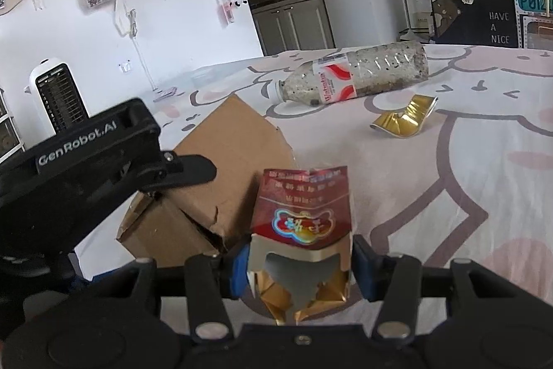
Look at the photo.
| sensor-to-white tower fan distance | 43.5 centimeters |
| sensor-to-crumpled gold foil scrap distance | 29.3 centimeters |
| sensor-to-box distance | 20.4 centimeters |
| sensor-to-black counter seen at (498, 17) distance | 153.6 centimeters |
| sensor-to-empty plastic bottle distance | 39.3 centimeters |
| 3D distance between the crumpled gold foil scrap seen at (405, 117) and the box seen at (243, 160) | 17.1 centimeters |
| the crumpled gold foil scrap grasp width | 2.8 centimeters |
